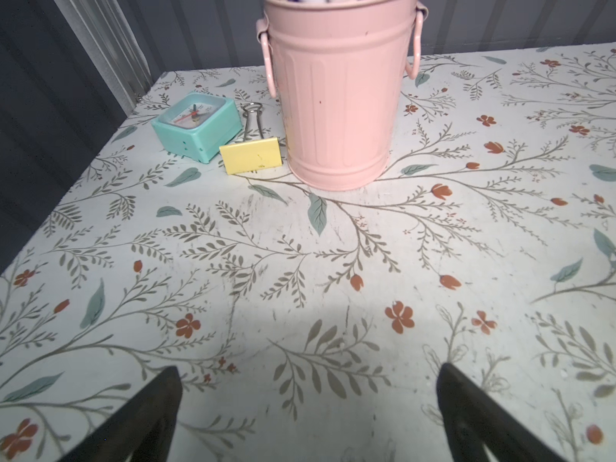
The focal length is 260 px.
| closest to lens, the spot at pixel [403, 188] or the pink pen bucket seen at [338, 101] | The pink pen bucket seen at [338, 101]. |
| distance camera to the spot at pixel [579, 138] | 0.227 metres. |
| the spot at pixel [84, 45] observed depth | 0.321 metres. |
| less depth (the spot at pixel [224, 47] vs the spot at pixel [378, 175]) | The spot at pixel [378, 175]. |
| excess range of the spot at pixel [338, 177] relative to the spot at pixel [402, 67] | 0.040 metres. |
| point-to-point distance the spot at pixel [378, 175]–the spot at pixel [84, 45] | 0.395 metres. |
